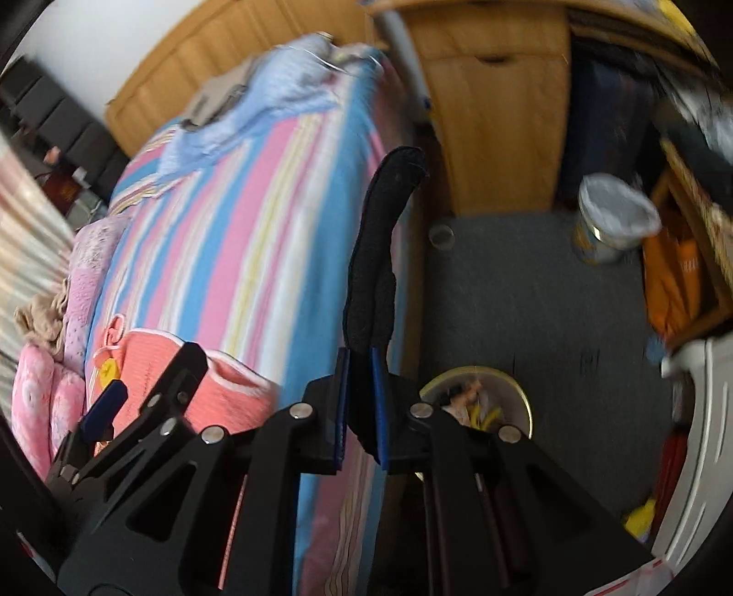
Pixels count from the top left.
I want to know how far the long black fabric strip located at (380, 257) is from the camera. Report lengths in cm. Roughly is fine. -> 13 cm.
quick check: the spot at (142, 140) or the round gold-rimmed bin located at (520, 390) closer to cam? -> That would be the round gold-rimmed bin located at (520, 390).
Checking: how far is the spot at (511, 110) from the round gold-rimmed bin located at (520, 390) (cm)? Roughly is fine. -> I get 60 cm.
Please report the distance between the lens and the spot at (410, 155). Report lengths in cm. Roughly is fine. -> 12 cm, roughly.
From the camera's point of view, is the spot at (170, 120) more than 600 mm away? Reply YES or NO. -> YES
